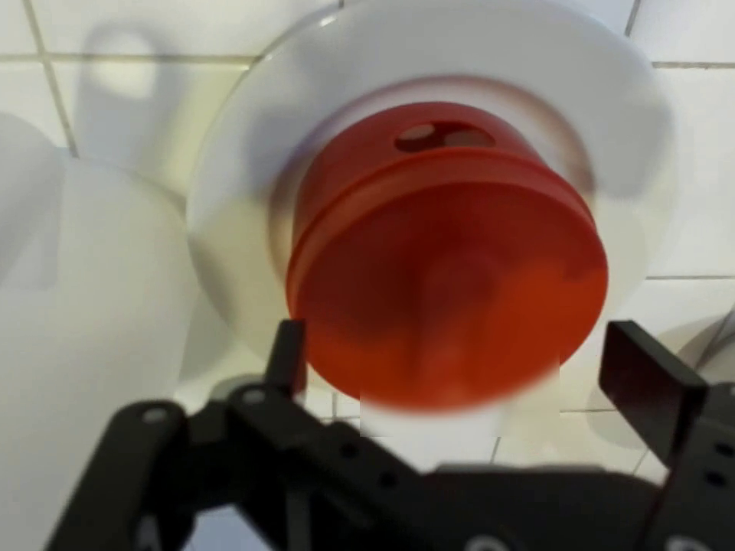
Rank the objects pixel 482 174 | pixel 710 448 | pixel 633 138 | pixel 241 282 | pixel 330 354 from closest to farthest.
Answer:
pixel 710 448 < pixel 482 174 < pixel 330 354 < pixel 633 138 < pixel 241 282

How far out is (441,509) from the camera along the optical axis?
76 mm

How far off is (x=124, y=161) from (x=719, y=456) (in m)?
0.235

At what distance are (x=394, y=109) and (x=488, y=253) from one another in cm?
7.9

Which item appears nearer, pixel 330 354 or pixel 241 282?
pixel 330 354

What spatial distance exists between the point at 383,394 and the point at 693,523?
14.8 cm

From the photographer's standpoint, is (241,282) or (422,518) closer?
(422,518)

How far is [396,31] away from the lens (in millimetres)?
208

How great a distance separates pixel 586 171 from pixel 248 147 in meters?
0.148

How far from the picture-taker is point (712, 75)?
0.240m

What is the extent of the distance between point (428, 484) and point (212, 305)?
22.7cm

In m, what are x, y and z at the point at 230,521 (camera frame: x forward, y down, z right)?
(0.420, 0.186, -0.104)

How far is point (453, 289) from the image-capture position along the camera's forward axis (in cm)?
18.9

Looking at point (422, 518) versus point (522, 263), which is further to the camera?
point (522, 263)

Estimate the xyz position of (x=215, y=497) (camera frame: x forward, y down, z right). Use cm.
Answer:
(11.3, 4.5, -3.1)

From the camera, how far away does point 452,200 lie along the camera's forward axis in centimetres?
17.4

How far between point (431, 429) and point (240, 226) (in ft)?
0.685

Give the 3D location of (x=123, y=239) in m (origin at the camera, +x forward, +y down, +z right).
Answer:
(0.212, -0.014, -0.093)

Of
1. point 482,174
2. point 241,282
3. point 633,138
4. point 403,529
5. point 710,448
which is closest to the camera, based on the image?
point 403,529

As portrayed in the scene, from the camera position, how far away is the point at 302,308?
0.642ft

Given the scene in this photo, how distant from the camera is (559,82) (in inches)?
8.91

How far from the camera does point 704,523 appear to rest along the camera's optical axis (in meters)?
0.074

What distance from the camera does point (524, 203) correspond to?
0.176 meters
